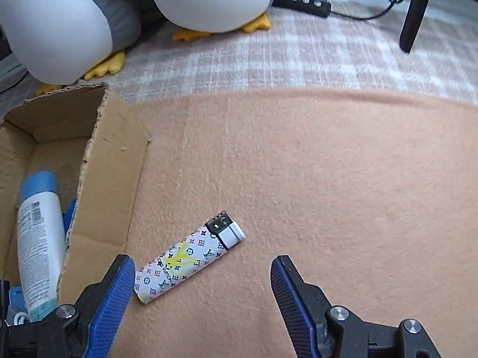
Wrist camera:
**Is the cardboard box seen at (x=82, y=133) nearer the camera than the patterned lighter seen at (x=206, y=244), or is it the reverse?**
The patterned lighter sits closer.

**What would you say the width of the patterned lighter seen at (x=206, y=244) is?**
Approximately 2.2 centimetres.

